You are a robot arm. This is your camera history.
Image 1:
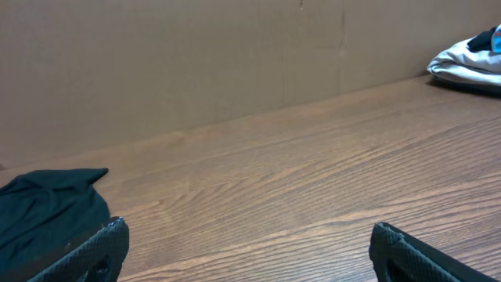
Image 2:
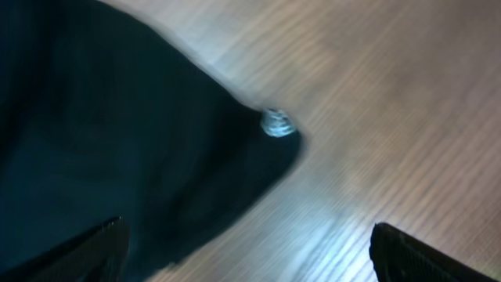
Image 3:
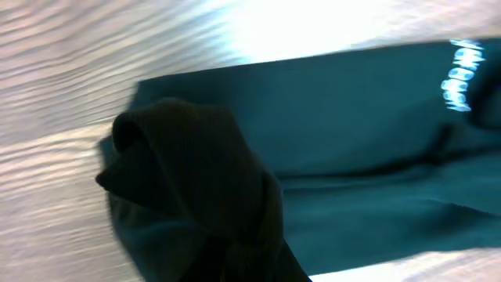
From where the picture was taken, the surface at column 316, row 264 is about 8in away.
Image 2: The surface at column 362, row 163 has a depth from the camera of 8in.
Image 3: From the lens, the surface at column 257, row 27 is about 7in away.
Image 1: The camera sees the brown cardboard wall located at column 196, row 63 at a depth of 21in.
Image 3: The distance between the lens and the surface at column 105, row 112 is 7in.
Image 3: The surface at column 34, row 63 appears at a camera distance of 7in.
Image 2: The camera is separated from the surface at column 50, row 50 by 7in.
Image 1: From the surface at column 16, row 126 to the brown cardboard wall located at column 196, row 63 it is 16in.
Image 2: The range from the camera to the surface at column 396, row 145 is 8in.
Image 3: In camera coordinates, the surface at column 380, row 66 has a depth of 7in.
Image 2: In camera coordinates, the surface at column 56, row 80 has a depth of 7in.
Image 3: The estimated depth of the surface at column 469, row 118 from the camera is 7in.
